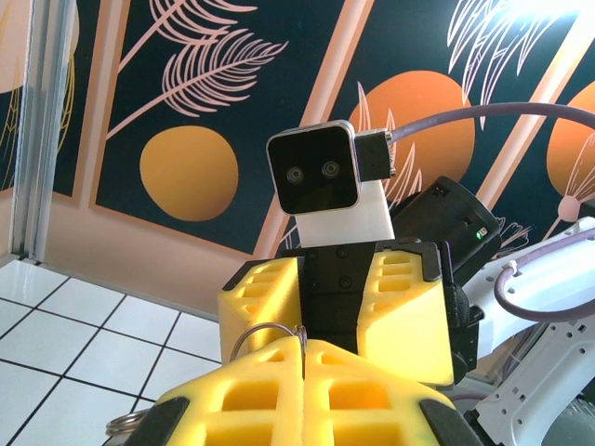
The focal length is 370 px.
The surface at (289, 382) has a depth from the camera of 0.070 metres.
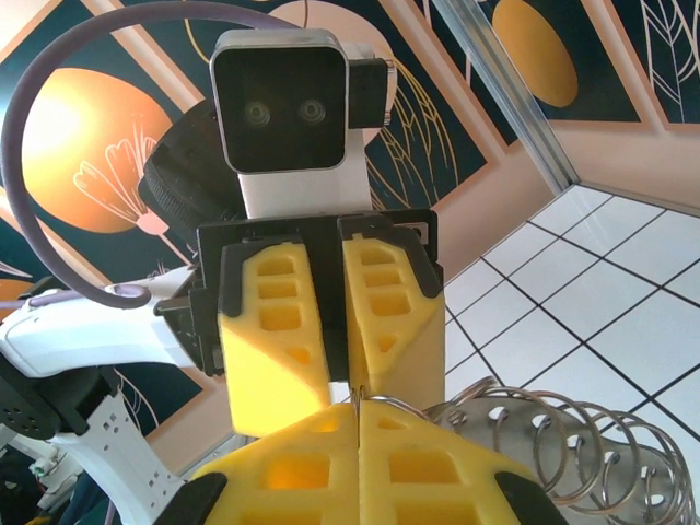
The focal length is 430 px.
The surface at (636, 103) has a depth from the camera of 0.503 metres.
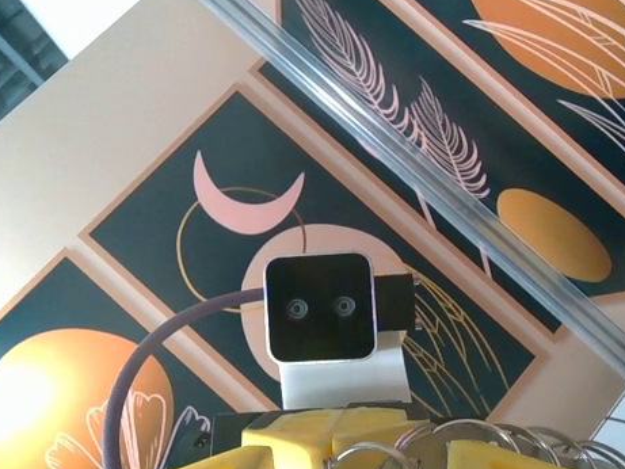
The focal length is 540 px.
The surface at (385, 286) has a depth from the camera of 0.210 metres.
